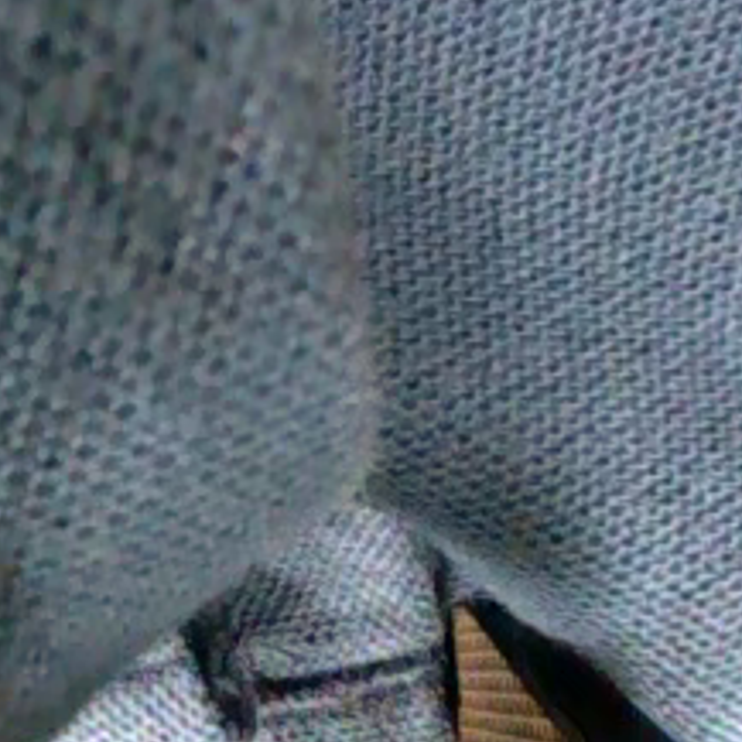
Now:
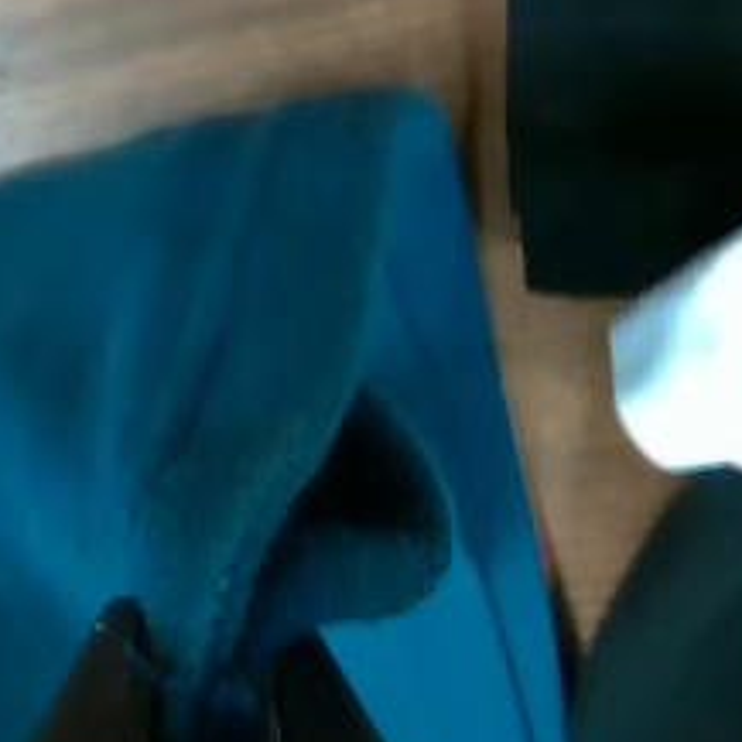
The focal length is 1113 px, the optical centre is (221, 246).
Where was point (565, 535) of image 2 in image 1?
out of view
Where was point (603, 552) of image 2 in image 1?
out of view
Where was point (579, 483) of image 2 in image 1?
out of view
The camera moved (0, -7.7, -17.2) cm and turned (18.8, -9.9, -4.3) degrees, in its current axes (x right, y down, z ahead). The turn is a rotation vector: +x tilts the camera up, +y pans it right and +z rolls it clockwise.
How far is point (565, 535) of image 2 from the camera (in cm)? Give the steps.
Same point in image 1: out of view, so can't triangulate
Depth by eye ~ 21.8 cm
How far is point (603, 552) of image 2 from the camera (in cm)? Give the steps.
Same point in image 1: out of view, so can't triangulate
Depth by eye ~ 21.7 cm
